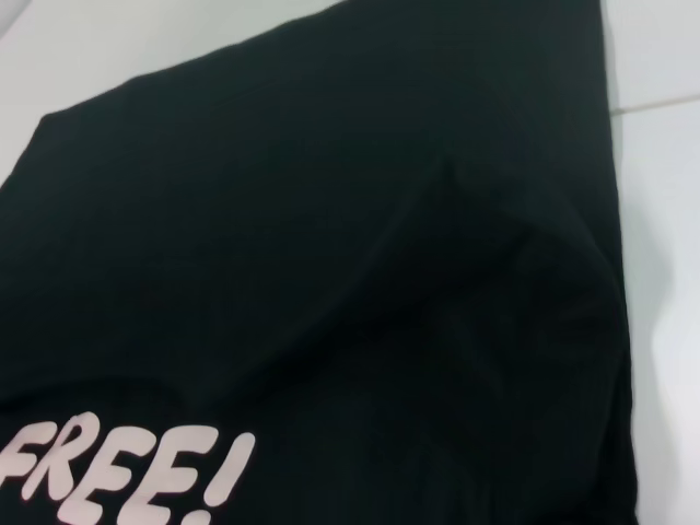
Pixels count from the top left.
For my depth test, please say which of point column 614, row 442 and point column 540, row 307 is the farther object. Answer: point column 540, row 307
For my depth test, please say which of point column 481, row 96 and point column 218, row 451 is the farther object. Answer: point column 481, row 96
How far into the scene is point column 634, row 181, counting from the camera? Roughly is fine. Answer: 304 mm
